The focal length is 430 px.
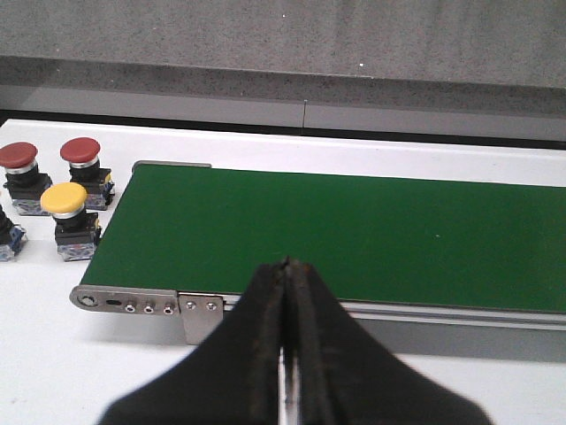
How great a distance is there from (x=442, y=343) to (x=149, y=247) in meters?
0.264

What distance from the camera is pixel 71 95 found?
1.927 feet

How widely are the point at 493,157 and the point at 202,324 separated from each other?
0.446 metres

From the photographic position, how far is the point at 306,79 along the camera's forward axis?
0.546 m

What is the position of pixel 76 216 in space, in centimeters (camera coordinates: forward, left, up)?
(39.6, 18.8, -2.1)

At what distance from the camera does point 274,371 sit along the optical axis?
7.5 cm

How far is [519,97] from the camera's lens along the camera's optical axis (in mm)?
551

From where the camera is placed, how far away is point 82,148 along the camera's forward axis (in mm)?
444

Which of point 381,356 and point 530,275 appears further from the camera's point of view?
point 530,275

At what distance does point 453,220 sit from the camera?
0.397 m

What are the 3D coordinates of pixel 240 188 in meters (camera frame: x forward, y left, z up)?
(0.419, 0.042, 0.005)

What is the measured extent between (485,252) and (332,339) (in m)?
0.333

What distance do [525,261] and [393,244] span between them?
10.8 cm

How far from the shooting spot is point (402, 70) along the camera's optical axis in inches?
21.87

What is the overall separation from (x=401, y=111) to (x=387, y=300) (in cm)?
32.0

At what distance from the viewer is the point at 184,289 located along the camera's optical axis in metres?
0.330

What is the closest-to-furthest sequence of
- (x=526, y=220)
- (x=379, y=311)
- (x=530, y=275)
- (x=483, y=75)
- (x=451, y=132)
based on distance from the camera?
(x=379, y=311) < (x=530, y=275) < (x=526, y=220) < (x=483, y=75) < (x=451, y=132)

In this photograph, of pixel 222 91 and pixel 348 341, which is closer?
pixel 348 341

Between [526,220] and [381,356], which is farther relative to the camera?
[526,220]

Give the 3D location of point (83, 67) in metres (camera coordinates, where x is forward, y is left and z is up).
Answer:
(0.552, 0.253, 0.158)

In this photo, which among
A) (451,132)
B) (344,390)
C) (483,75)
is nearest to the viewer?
(344,390)

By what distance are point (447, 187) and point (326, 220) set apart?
0.436 ft

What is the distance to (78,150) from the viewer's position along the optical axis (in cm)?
44.2
